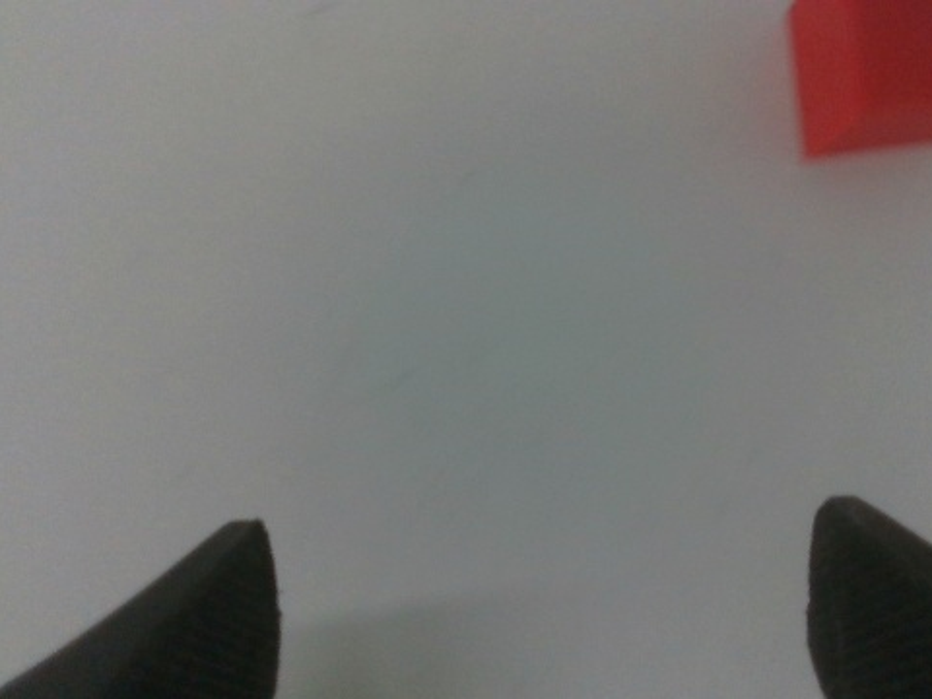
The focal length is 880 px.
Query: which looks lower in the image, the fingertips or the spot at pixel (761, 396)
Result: The fingertips.
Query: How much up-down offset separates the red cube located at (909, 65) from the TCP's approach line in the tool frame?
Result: 0.05m up.
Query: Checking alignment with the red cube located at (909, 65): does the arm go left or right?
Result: Right.
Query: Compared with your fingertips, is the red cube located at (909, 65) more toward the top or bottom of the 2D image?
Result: Top.
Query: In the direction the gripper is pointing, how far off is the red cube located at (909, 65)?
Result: 0.15m.
